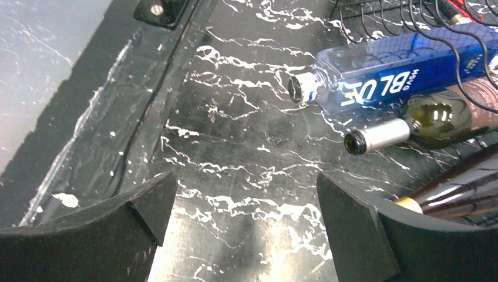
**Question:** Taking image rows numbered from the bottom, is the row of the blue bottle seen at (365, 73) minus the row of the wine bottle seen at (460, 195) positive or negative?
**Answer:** Positive.

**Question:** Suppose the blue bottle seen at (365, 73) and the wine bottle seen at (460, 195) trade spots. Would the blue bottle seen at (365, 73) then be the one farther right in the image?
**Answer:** Yes.

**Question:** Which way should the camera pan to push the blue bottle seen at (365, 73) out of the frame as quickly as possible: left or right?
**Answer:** Left.

